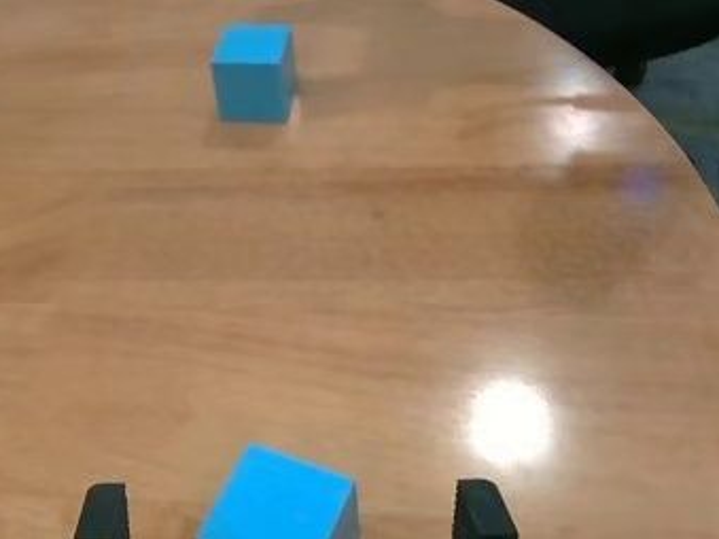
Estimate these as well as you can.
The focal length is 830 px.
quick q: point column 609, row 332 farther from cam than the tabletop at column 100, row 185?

no

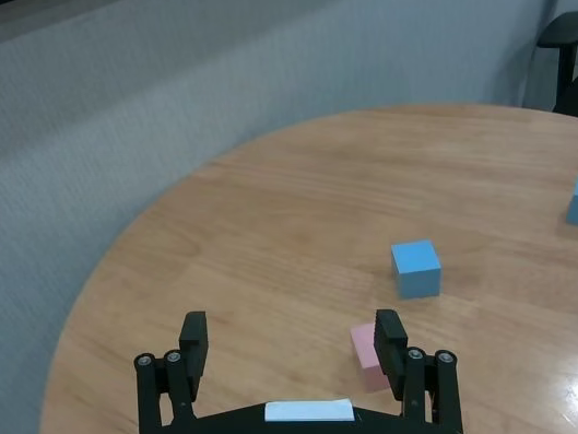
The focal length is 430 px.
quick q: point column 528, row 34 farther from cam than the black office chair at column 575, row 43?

yes

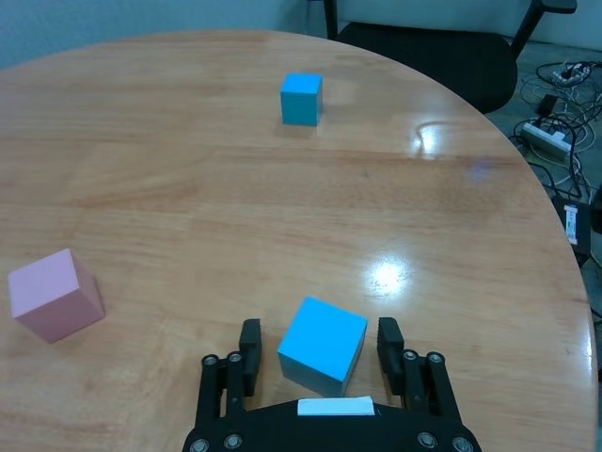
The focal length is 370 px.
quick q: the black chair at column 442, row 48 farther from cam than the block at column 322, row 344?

yes

